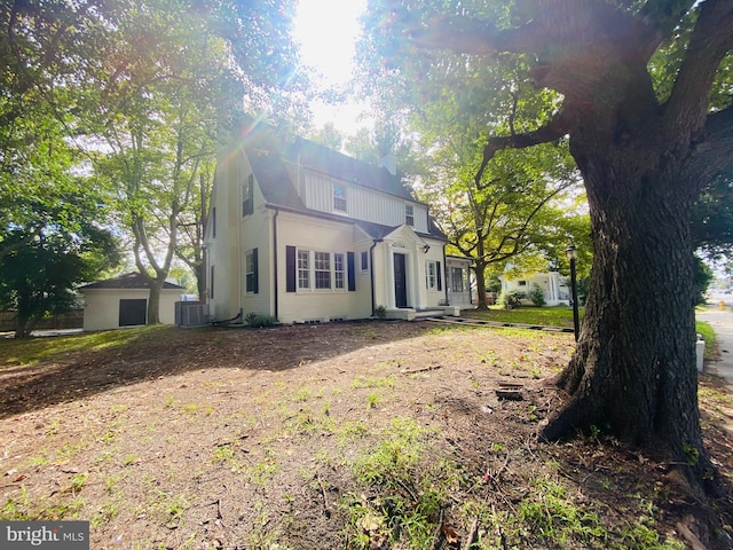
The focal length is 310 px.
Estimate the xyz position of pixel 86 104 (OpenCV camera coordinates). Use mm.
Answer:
(-6485, -3939, 7098)

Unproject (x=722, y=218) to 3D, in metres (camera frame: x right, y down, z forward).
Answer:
(12.86, -2.05, 11.09)

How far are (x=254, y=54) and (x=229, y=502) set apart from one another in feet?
26.1

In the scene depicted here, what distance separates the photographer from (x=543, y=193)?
56.9 ft

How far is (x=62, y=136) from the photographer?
9375 mm

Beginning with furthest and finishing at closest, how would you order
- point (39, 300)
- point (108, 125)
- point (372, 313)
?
point (39, 300), point (372, 313), point (108, 125)

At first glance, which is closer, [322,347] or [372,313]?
[322,347]

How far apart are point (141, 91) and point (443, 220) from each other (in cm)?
1837

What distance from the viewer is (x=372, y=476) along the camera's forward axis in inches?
87.3

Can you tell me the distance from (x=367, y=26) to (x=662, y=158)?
4.15 metres

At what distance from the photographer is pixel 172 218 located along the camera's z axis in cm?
1844

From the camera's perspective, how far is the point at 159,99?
8.24m

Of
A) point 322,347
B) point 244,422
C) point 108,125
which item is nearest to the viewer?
point 244,422

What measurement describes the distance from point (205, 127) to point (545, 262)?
73.1ft

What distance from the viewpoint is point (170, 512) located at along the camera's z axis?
193cm

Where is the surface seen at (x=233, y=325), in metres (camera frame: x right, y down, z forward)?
(-5.08, 1.94, 11.66)

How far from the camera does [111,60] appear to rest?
20.8ft

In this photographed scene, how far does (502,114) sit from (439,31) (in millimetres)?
2228

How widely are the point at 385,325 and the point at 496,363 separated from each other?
516 cm

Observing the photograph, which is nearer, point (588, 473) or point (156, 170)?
point (588, 473)

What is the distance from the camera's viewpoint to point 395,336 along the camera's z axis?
26.6ft

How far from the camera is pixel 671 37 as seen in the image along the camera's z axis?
417cm

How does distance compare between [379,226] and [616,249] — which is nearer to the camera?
[616,249]
